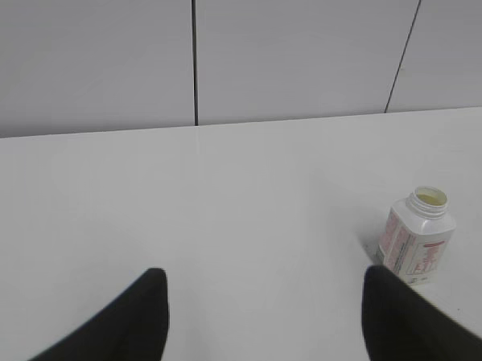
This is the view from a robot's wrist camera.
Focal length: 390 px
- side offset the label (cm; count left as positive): -15.6
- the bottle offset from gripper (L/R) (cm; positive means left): -15.8
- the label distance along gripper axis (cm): 26.2
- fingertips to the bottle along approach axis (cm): 25.5
